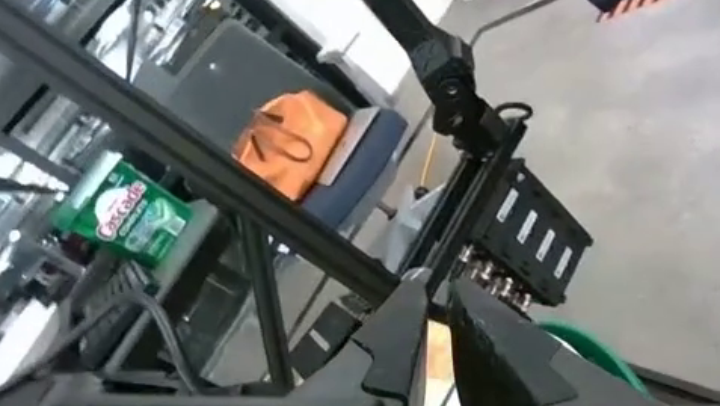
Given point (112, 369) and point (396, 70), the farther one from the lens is point (396, 70).
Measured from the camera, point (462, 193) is 0.64 m away.
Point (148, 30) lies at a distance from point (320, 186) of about 2.38 m.
